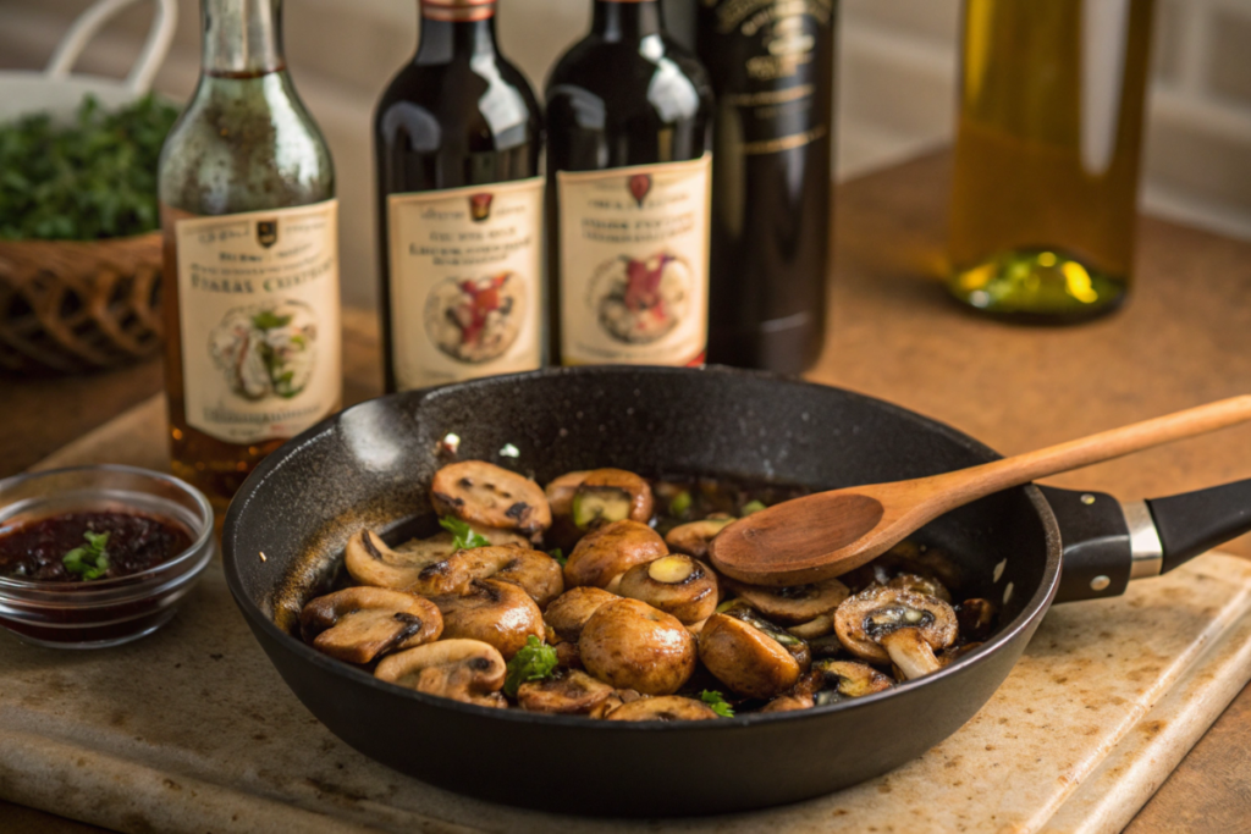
Between the browned mushroom cap seen at [368, 623] and the point at [406, 148], which is nearer the lens?

the browned mushroom cap seen at [368, 623]

How far does the camera sit from the point at [547, 123]? Roughly is fine. Write numbers in words.

eight hundred fifty-two millimetres

Say the depth of the pan rim. Roughly is fine. Write numbers in words.

five hundred ninety-eight millimetres

The pan rim seen at [584, 722] to the point at [406, 148], how far? Roughly is fine. Write numbers in words.

two hundred ninety-six millimetres

what is distance of the point at [442, 619] to the camera
Roughly is fine. Write numbers in words.

six hundred seventy-six millimetres

The point at [764, 266] is how far from the camera? Roughly is fine. Write numbers in words.

nine hundred forty-three millimetres

Please compute the straight-line distance between the browned mushroom cap seen at [368, 623] and the point at [442, 619]. Roughly is fine. Write numbers in words.

twenty-four millimetres

In the actual world, the point at [547, 123] is how far from the point at [764, 266]? Roughly is fine. Write numbers in words.

one hundred thirty-eight millimetres

